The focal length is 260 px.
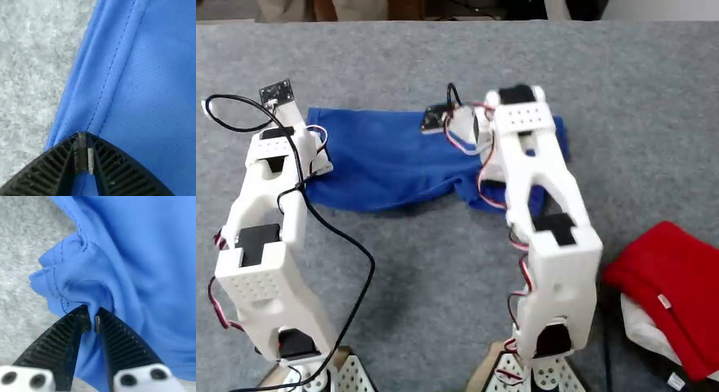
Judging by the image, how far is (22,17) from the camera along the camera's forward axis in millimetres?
111

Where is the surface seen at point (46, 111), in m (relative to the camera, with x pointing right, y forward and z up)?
(-0.024, 0.119, -0.006)

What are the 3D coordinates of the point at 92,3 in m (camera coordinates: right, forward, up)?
(-0.002, 0.112, 0.041)

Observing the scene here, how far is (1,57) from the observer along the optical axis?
0.374ft

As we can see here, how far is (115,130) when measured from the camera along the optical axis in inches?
5.04

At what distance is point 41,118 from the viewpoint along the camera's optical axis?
12.0 cm

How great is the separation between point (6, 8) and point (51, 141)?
62mm

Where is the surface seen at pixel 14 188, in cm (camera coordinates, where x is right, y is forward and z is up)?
(-2.9, 9.1, -3.2)

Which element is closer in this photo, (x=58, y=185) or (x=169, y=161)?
(x=58, y=185)

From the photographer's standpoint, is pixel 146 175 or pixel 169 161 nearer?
pixel 146 175

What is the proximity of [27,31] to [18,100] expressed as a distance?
31mm

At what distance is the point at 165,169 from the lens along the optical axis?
134 mm

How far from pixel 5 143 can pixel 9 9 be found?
6.0 centimetres

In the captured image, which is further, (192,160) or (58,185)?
(192,160)

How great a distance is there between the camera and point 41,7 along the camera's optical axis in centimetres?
11.1

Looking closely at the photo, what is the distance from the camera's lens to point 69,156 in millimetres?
110

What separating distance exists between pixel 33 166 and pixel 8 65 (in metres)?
0.045

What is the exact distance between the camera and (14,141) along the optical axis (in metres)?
0.121

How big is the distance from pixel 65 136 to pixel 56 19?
53mm

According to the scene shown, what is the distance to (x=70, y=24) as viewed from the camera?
0.370 ft
